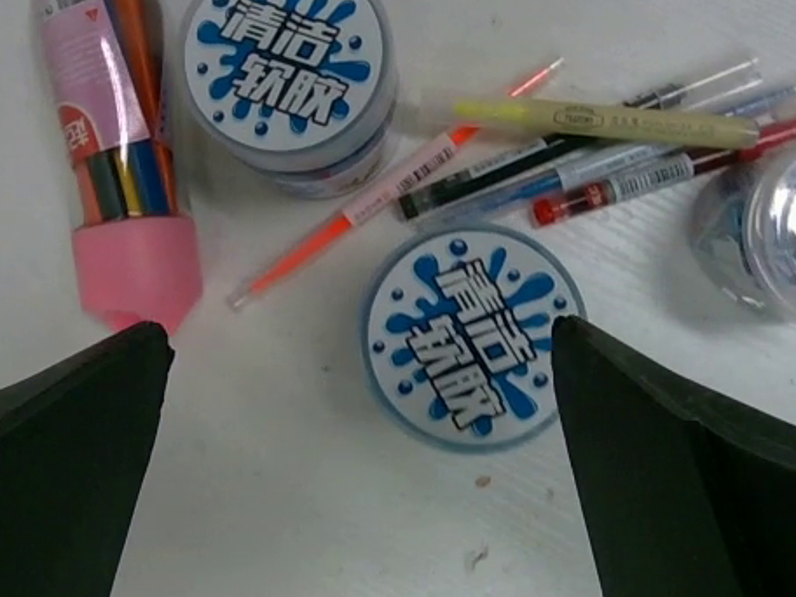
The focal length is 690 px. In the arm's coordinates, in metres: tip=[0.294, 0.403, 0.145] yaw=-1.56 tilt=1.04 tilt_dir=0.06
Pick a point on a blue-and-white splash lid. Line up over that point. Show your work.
Blue-and-white splash lid: pixel (461, 304)
Going straight down, the gripper lands at: (376, 338)
Error right in the image ≈ 0.023 m
Error up in the image ≈ 0.009 m
Image right, in the arm's axes = (cos(yaw), sin(yaw)) = (cos(-1.56), sin(-1.56)) = (0.011, -1.000)
Image up, in the arm's axes = (-sin(yaw), cos(yaw)) = (1.000, 0.011)
Move = error right × image right + error up × image up = 0.023 × (0.011, -1.000) + 0.009 × (1.000, 0.011) = (0.009, -0.023) m
Target = tip + move = (0.294, 0.403) + (0.009, -0.023) = (0.303, 0.380) m
Length of the move = √(0.009² + (-0.023)²) = 0.025 m
Lined up to begin with (within 0.02 m)? 0.025 ≥ 0.02, so no
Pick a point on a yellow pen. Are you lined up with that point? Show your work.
Yellow pen: pixel (543, 116)
Going straight down, the gripper lands at: (376, 338)
Error right in the image ≈ 0.055 m
Error up in the image ≈ 0.078 m
Image right, in the arm's axes = (cos(yaw), sin(yaw)) = (cos(-1.56), sin(-1.56)) = (0.011, -1.000)
Image up, in the arm's axes = (-sin(yaw), cos(yaw)) = (1.000, 0.011)
Move = error right × image right + error up × image up = 0.055 × (0.011, -1.000) + 0.078 × (1.000, 0.011) = (0.079, -0.054) m
Target = tip + move = (0.294, 0.403) + (0.079, -0.054) = (0.373, 0.349) m
Length of the move = √(0.079² + (-0.054)²) = 0.096 m
Lined up (within 0.02 m)? 0.096 ≥ 0.02, so no
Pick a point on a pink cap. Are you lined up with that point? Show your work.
Pink cap: pixel (137, 264)
Going straight down, the gripper lands at: (376, 338)
Error right in the image ≈ -0.083 m
Error up in the image ≈ 0.026 m
Image right, in the arm's axes = (cos(yaw), sin(yaw)) = (cos(-1.56), sin(-1.56)) = (0.011, -1.000)
Image up, in the arm's axes = (-sin(yaw), cos(yaw)) = (1.000, 0.011)
Move = error right × image right + error up × image up = -0.083 × (0.011, -1.000) + 0.026 × (1.000, 0.011) = (0.025, 0.083) m
Target = tip + move = (0.294, 0.403) + (0.025, 0.083) = (0.319, 0.486) m
Length of the move = √(0.025² + 0.083²) = 0.087 m
Lined up (within 0.02 m)? 0.087 ≥ 0.02, so no
